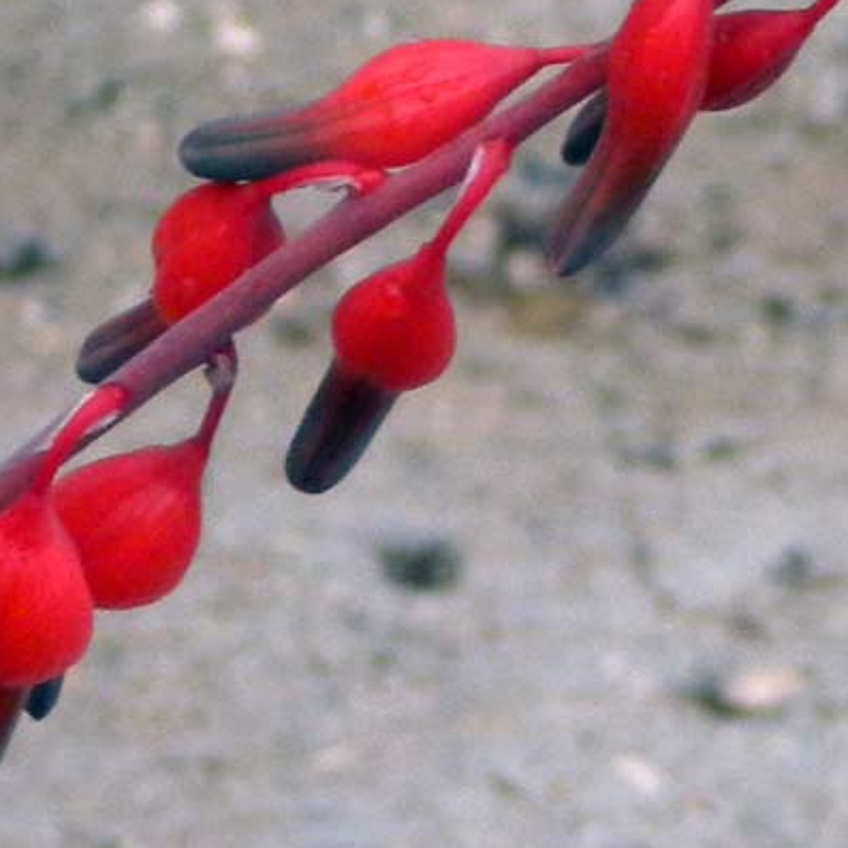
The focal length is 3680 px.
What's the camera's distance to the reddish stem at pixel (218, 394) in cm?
27.4 cm
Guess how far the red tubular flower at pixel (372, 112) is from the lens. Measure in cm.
27.4 cm
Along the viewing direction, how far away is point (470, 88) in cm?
27.2 cm
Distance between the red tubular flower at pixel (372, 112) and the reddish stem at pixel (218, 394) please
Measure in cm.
2.4 cm
